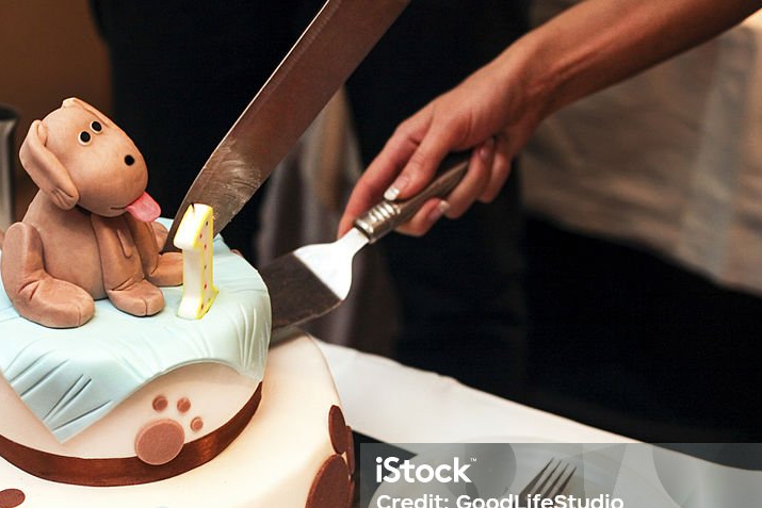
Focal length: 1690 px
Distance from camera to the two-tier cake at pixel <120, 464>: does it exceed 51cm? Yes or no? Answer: yes
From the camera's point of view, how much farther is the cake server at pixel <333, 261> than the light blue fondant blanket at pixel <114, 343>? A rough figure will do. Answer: 18cm
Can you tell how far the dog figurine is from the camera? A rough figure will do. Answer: 92cm
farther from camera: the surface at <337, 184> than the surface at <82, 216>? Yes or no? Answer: yes
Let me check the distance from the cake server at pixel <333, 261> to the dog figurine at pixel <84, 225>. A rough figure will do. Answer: 22cm
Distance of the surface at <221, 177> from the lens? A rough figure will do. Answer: 99cm
